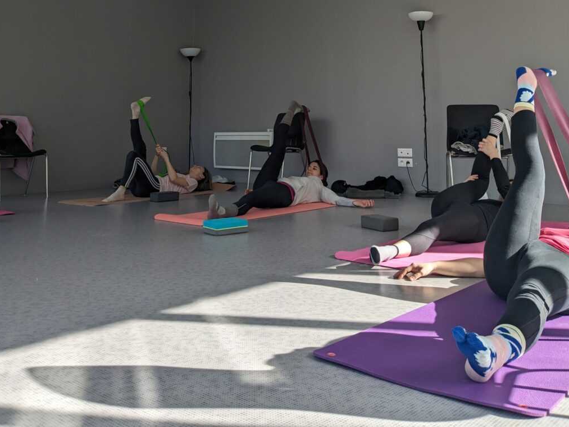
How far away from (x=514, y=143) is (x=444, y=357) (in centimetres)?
80

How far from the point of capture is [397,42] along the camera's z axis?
22.4ft

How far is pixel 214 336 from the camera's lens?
2049 mm

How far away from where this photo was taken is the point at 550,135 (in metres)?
2.38

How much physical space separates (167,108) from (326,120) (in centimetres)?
238

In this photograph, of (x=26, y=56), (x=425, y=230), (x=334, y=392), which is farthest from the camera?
(x=26, y=56)

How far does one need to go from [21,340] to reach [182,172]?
22.2ft

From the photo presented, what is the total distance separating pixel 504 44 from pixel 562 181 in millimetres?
4325

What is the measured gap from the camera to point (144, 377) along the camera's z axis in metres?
1.70

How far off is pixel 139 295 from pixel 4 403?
106cm

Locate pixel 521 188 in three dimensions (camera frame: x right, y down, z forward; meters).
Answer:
(0.79, -0.08, 2.00)

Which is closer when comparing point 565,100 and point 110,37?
point 565,100

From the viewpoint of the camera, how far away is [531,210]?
1.99 metres

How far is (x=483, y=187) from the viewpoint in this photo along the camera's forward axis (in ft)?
11.5

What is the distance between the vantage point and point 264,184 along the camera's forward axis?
5.10m

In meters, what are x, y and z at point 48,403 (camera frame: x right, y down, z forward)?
(-0.60, 0.48, 1.54)

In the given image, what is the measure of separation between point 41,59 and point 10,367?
594 cm

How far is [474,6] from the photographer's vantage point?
20.6ft

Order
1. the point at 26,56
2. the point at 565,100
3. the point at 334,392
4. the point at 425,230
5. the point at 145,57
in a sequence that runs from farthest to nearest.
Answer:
the point at 145,57 → the point at 26,56 → the point at 565,100 → the point at 425,230 → the point at 334,392

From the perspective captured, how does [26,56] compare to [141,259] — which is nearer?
[141,259]

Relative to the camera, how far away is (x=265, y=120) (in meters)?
8.01

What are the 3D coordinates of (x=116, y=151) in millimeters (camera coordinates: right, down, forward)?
(-2176, -804, 7786)

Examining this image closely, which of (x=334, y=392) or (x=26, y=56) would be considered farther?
(x=26, y=56)
